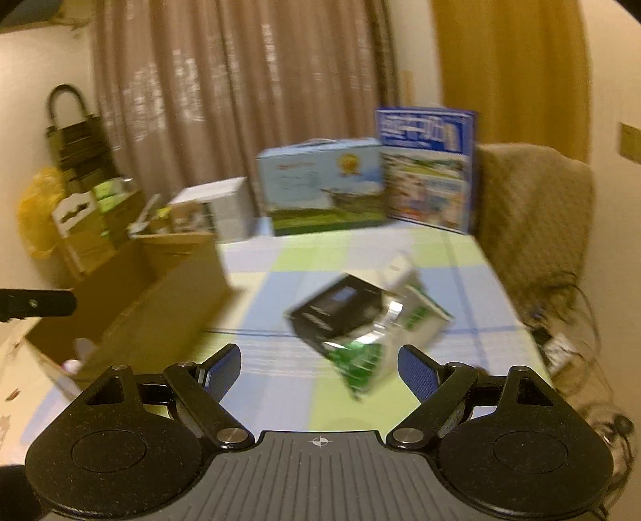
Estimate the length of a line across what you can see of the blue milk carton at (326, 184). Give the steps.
Real size ≈ 27.6 cm
Edge pixels: (262, 191), (383, 178)
Apparent size = sqrt((383 - 262)^2 + (191 - 178)^2) = 122 px
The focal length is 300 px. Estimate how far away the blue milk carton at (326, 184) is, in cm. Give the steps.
Depth = focal length * real size / apparent size = 300 * 27.6 / 122 = 67.9 cm
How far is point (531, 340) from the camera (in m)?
0.36
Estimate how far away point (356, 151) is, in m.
0.61
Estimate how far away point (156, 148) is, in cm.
155.8
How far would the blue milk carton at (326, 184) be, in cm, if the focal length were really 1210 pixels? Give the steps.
Depth = focal length * real size / apparent size = 1210 * 27.6 / 122 = 273.7 cm
